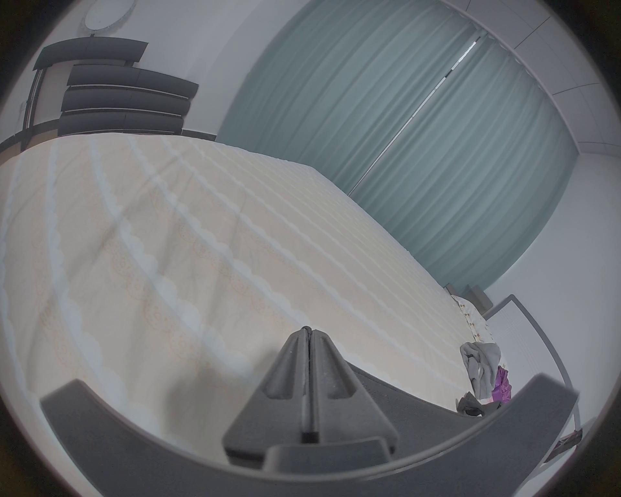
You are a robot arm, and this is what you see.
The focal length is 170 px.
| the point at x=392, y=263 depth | 0.564 meters |
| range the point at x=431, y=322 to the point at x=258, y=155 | 0.813 meters |
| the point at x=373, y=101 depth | 1.043 meters |
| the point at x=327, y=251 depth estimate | 0.324 meters |
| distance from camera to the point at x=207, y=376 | 0.088 meters |
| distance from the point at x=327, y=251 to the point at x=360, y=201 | 1.206 meters |
